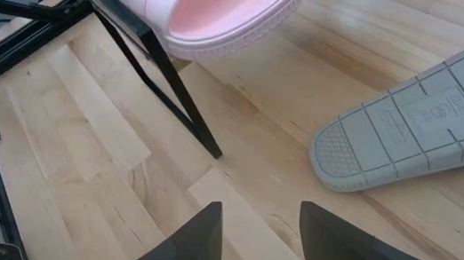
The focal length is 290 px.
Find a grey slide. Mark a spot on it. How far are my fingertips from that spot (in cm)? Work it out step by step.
Where the fingertips would meet: pixel (265, 210), depth ≈ 10.9 cm
Grey slide: pixel (442, 124), depth ≈ 24.4 cm
Ahead = object depth - fingertip depth = 24.4 - 10.9 = 13.5 cm
Right of the fingertips ≈ 16.5 cm
Down from the fingertips ≈ -5.0 cm
Distance = sqrt(ahead^2 + right^2 + down^2) = sqrt(13.5^2 + 16.5^2 + (-5.0)^2) = 21.9 cm
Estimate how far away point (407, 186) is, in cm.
28.1
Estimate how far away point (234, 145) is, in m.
0.357
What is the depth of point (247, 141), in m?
0.354
